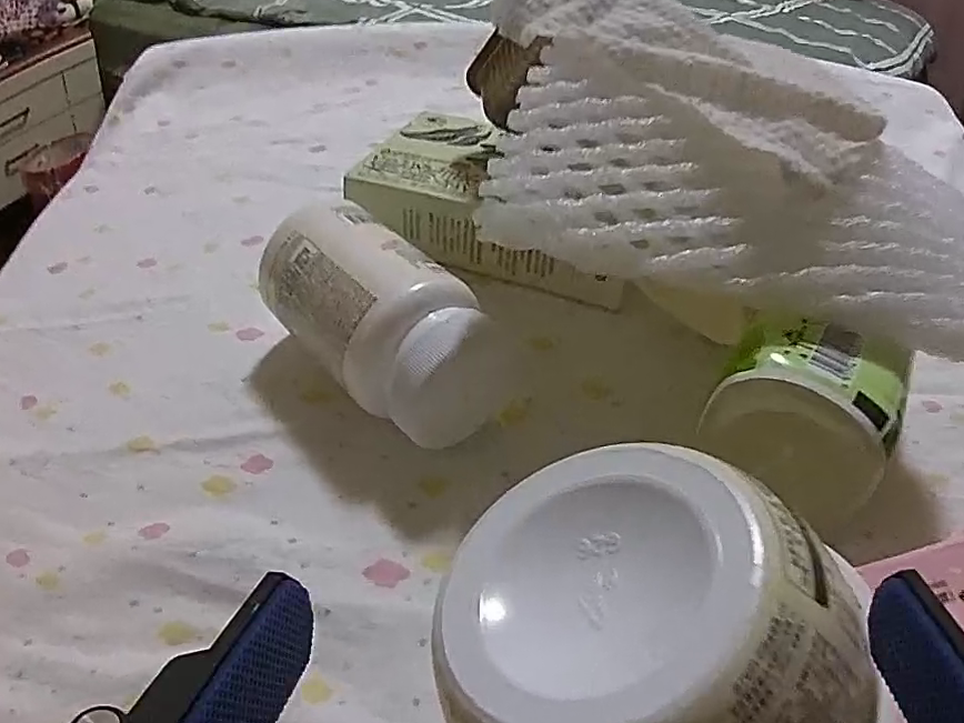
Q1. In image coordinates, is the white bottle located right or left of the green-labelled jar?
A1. left

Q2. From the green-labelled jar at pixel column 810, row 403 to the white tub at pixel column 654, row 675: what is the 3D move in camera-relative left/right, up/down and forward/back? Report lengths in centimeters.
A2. 4.5 cm left, 3.6 cm down, 7.1 cm back

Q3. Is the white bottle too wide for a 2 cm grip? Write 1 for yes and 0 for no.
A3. 1

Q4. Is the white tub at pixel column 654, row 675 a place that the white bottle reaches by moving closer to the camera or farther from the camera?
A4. closer

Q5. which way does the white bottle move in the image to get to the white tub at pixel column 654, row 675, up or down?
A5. down

